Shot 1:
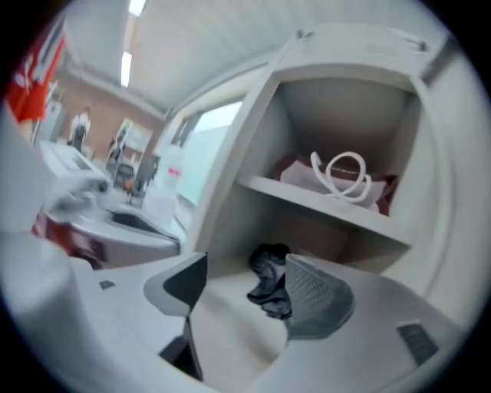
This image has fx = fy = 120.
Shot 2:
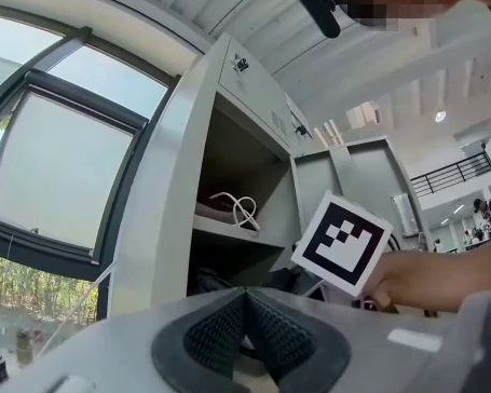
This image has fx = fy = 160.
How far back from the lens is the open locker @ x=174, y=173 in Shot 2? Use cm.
about 14.5 cm

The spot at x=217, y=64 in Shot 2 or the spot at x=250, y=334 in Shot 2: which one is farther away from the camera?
the spot at x=217, y=64 in Shot 2

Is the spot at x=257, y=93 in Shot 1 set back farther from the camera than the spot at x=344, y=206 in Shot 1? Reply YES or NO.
YES

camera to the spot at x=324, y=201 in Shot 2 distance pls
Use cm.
about 12.9 cm

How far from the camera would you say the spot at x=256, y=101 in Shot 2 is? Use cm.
about 37.0 cm

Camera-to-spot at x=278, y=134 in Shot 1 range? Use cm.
about 25.8 cm

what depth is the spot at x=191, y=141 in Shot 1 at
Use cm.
about 209.7 cm

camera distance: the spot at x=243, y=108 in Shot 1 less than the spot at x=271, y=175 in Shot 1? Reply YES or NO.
YES

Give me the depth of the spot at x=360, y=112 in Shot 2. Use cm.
about 337.7 cm

